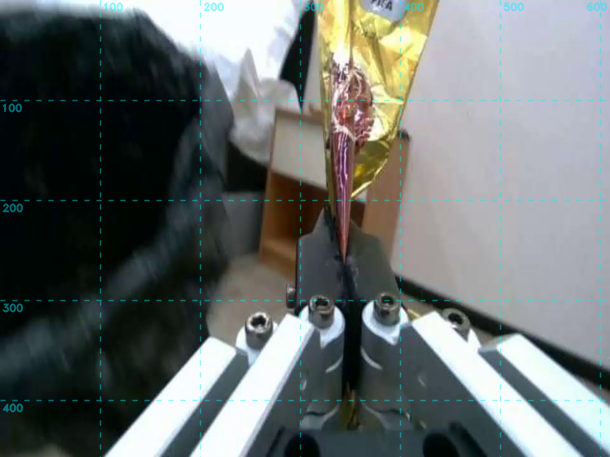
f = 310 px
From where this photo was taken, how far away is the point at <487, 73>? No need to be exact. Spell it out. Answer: one thousand thirty-six millimetres
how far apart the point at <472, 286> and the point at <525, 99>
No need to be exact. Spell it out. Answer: four hundred ninety millimetres
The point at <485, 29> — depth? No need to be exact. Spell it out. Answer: one thousand thirty-four millimetres
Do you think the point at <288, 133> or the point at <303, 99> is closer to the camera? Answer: the point at <288, 133>
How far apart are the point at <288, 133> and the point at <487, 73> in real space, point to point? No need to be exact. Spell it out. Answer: six hundred ninety millimetres
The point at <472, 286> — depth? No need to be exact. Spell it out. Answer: one thousand eighty-eight millimetres
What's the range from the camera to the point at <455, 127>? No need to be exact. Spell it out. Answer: one thousand ninety-eight millimetres
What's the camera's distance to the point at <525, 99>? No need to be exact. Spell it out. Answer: nine hundred eighty-two millimetres
